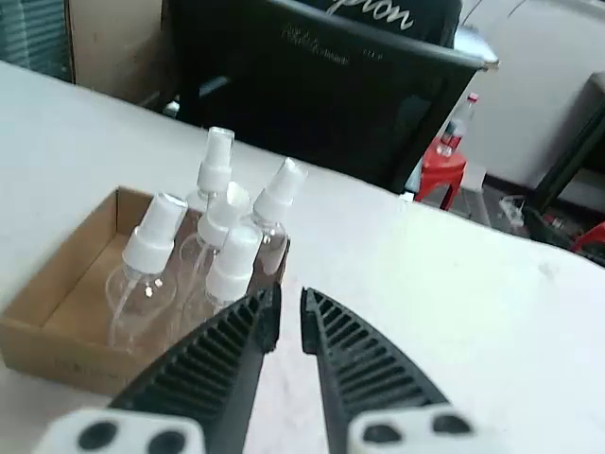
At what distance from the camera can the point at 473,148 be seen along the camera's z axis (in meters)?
2.385

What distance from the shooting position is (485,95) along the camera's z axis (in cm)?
220.2

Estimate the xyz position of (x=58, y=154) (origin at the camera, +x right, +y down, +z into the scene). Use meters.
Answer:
(-0.280, -0.081, 0.474)

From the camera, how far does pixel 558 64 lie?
2.056m

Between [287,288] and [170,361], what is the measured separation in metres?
0.319

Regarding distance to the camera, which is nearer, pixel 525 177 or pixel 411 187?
pixel 411 187

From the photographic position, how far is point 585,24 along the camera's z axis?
1.935m

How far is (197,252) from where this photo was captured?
0.935 feet

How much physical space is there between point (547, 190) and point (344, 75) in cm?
200.2

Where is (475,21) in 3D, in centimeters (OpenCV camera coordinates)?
(78.1, -97.4, 202.2)

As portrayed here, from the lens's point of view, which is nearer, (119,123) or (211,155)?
(211,155)

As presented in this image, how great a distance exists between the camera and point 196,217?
307mm

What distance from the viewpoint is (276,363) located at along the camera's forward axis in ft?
1.147

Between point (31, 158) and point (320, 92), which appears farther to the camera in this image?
point (320, 92)

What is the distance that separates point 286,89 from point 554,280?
508 mm

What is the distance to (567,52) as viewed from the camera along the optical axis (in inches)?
79.44

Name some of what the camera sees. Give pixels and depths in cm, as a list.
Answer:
- black chair (312, 86): 72.2 cm

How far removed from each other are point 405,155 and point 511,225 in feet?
5.126
